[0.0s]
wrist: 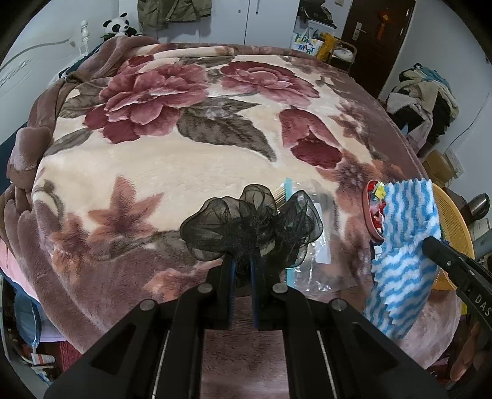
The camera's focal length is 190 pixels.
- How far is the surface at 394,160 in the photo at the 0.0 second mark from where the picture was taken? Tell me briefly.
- Depth: 0.447 m.
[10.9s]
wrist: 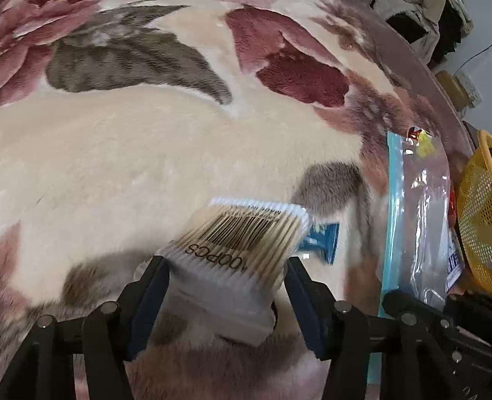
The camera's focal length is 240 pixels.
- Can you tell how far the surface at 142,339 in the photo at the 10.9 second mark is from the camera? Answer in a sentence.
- Its depth is about 0.069 m.
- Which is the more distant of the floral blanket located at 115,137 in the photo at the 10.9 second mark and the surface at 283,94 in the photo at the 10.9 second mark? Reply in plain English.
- The surface at 283,94 in the photo at the 10.9 second mark.
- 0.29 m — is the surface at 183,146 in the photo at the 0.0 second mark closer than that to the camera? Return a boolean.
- False
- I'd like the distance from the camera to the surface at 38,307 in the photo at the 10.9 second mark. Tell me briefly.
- 0.122 m, roughly.
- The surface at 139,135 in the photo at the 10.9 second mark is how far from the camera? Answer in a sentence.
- That's 0.183 m.
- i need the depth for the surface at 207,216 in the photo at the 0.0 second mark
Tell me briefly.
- About 0.117 m.
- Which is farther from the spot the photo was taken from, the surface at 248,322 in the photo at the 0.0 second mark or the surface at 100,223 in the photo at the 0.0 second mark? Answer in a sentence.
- My answer is the surface at 100,223 in the photo at the 0.0 second mark.
